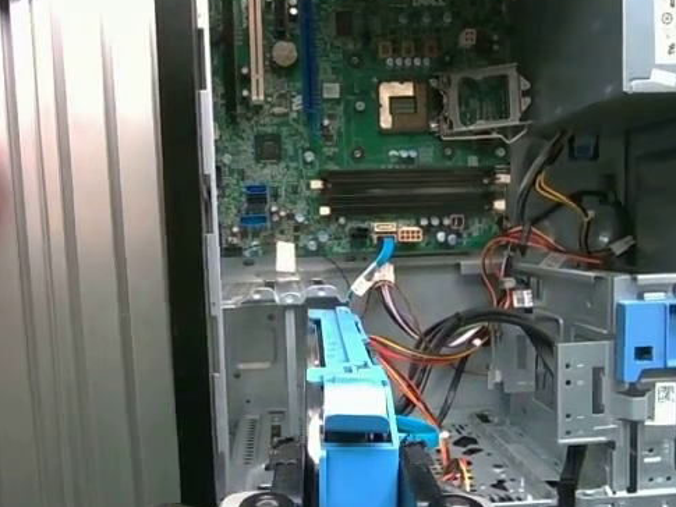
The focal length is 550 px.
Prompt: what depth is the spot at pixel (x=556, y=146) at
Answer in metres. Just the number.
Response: 0.459

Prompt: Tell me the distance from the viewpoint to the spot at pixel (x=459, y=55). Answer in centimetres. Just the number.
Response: 46.1

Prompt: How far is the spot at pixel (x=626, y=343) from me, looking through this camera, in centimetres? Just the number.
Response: 32.2

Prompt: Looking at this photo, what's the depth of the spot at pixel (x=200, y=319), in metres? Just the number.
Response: 0.292

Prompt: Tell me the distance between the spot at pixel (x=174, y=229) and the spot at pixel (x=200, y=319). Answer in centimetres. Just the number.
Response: 5.0

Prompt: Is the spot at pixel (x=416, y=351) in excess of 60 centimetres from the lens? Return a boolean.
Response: false

